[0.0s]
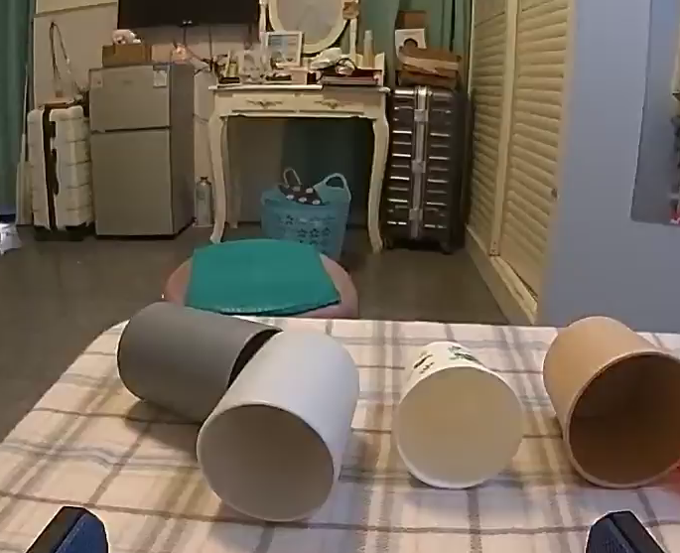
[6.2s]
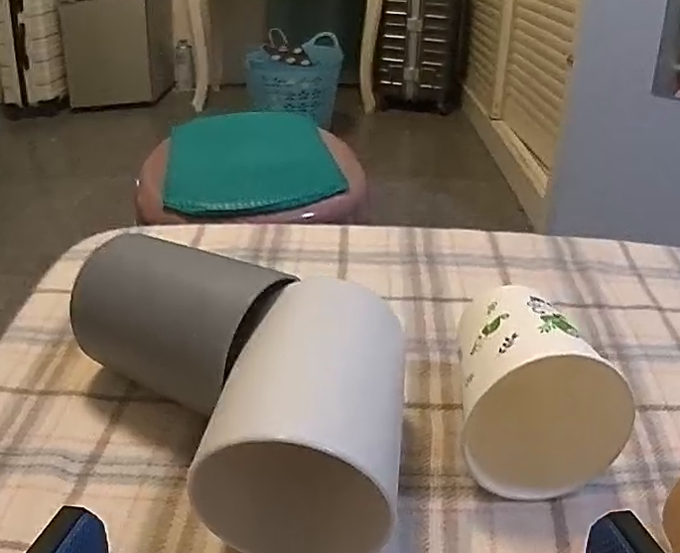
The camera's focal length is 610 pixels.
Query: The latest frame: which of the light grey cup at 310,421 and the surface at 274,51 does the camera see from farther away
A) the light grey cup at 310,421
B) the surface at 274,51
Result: B
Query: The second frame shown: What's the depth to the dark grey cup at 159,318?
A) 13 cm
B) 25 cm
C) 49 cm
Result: B
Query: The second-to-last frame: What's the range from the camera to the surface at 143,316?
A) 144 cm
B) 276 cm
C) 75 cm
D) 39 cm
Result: D
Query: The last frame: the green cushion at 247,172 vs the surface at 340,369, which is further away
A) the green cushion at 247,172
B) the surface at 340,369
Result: A
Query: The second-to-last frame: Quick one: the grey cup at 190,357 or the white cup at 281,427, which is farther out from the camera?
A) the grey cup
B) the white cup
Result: A
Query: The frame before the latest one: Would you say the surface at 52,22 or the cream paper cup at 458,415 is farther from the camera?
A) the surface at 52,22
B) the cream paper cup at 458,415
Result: A
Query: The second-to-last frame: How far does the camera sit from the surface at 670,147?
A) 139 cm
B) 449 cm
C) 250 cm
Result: A
